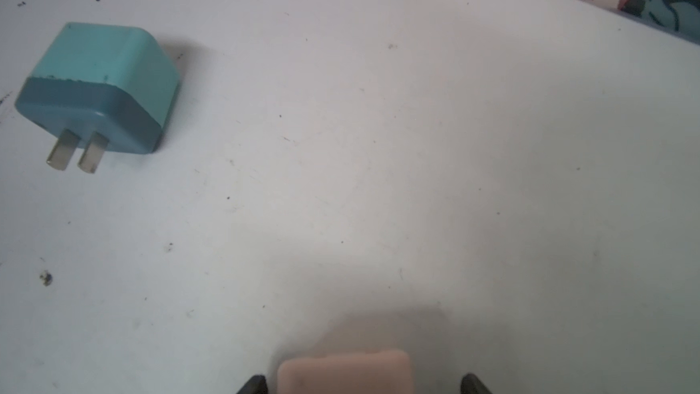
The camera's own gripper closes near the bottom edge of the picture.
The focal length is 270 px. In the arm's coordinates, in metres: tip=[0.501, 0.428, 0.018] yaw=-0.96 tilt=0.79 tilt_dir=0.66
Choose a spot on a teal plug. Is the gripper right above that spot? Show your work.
Teal plug: at (100, 87)
Where the gripper would land: (361, 388)
Offset right in the image ~ -0.098 m
Offset up in the image ~ 0.100 m
Image right, in the arm's axes = (cos(yaw), sin(yaw)) = (cos(-0.96), sin(-0.96)) = (0.574, -0.819)
Image up, in the arm's axes = (-sin(yaw), cos(yaw)) = (0.819, 0.574)
Move = offset right * image right + offset up * image up = -0.098 * (0.574, -0.819) + 0.100 * (0.819, 0.574) = (0.026, 0.138) m
Target = tip + move = (0.501, 0.428) + (0.026, 0.138) = (0.527, 0.566) m
Length of the move = sqrt(0.026**2 + 0.138**2) = 0.140 m
Lined up (within 0.02 m)? 0.140 >= 0.02, so no
